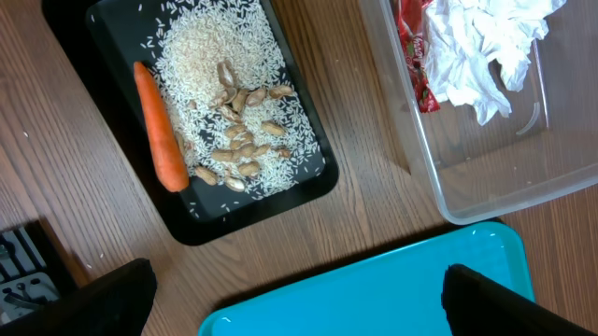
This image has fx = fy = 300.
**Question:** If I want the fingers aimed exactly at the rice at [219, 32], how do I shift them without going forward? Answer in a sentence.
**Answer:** To center the rice at [219, 32] on the tool axis, the gripper moves 3.1 in to the left and 2.5 in up.

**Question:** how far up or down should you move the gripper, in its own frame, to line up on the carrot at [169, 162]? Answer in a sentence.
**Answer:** The up/down move of the end effector in its own frame that lines it up with the carrot at [169, 162] is 2.3 in down.

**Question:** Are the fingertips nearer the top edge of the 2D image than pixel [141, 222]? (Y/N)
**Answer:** N.

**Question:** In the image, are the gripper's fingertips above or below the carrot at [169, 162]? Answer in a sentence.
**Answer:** In the image, the gripper's fingertips are below the carrot at [169, 162].

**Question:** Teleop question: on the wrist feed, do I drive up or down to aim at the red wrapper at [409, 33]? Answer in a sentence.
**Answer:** In the gripper's camera frame, the direction toward the red wrapper at [409, 33] is up.

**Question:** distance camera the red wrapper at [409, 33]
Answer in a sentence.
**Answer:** The red wrapper at [409, 33] sits 10.7 in from the camera.

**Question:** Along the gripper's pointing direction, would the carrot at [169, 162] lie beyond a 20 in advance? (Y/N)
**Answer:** N

